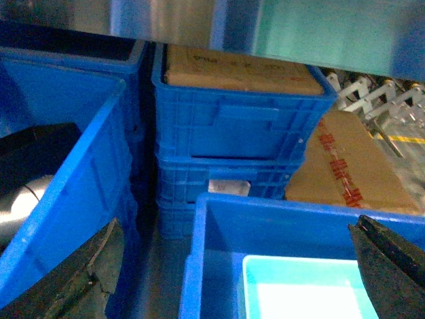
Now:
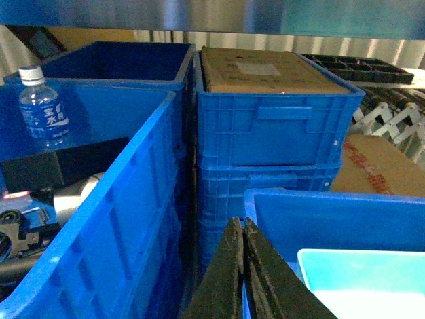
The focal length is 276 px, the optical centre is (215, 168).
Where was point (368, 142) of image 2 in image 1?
[340, 120]
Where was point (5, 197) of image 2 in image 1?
out of view
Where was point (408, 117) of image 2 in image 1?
[384, 95]
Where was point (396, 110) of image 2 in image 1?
[375, 83]
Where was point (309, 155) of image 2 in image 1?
[271, 151]
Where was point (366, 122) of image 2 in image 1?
[343, 96]
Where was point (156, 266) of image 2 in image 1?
hidden
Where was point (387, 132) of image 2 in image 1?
[361, 107]
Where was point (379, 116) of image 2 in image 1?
[356, 91]
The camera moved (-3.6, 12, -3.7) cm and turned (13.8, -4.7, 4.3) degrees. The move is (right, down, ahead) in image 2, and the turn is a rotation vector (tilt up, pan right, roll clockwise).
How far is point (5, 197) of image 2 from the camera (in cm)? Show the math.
Match in image 1: out of view, so can't triangulate
Depth ≈ 49.6 cm
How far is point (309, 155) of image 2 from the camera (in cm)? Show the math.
Match in image 1: (271, 151)
Lens distortion: small
With the camera's turn undone = (271, 151) rotated by (-13.8, 4.7, -4.3) degrees = (297, 213)
Shift in y = 213 - 155 = 58 px
Pixels from centre = 213 - 168 = 45 px
Depth = (focal length × move down - pixels from centre × move ahead) / shift = (276 × 12 - 45 × (-3.7)) / 58 = (3312 - (-166.5)) / 58 = 3478.5 / 58 = 60.0 cm
